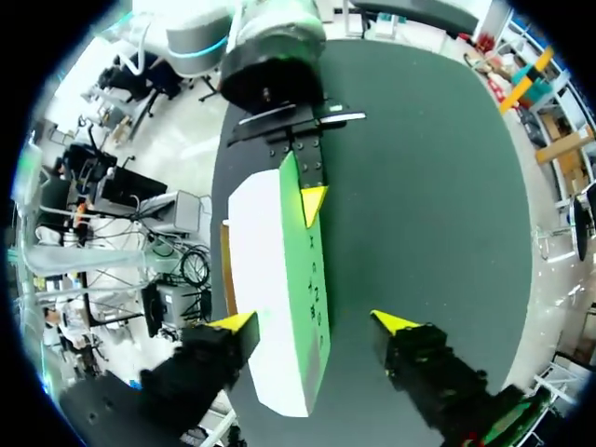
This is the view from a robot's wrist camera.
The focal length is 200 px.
Operator: Let me know the depth of the surface at (206,312). In cm, please. Just the number.
Robot: 100.9
Operator: Let me know the depth of the surface at (258,196). In cm, please. Just the number.
Robot: 12.2
Operator: Let me know the depth of the surface at (360,195). In cm, please. Just the number.
Robot: 29.0
Operator: Let me know the depth of the surface at (163,267). In cm, please. Just the number.
Robot: 94.6
Operator: Let me know the depth of the surface at (189,175). In cm, please. Just the number.
Robot: 122.6
Operator: Let me know the depth of the surface at (467,281). In cm, please. Just the number.
Robot: 25.3
Operator: How far into the scene is the surface at (315,112), counting from the camera? In cm, please. Just the number.
Robot: 14.5
Operator: Roughly how far is the surface at (315,112) from the surface at (189,175) in the actual scene? In cm, please. Just the number.
Robot: 148.0
